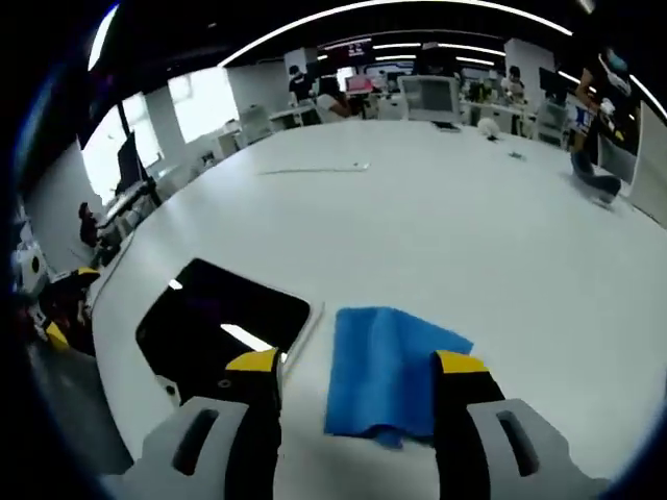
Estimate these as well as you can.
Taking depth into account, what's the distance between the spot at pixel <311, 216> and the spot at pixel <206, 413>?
280 mm.
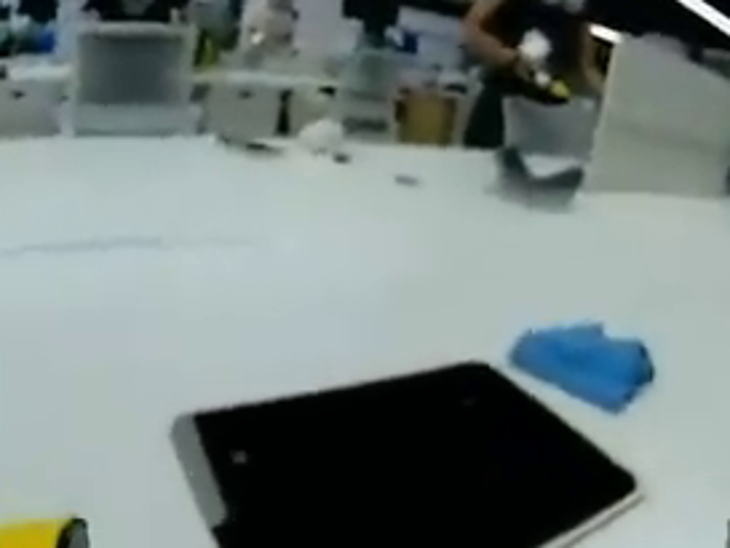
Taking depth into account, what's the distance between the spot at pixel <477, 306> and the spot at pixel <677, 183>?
1162 mm.
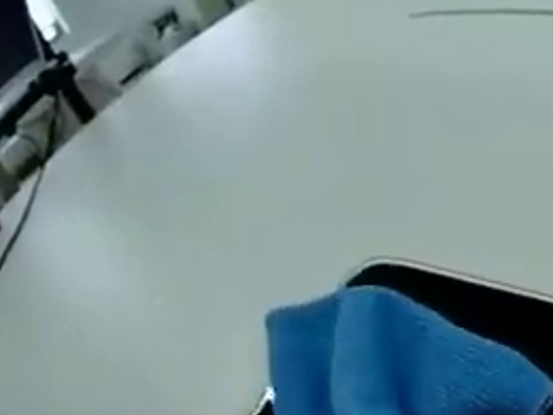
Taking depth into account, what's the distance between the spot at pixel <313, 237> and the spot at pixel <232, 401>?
89 mm.
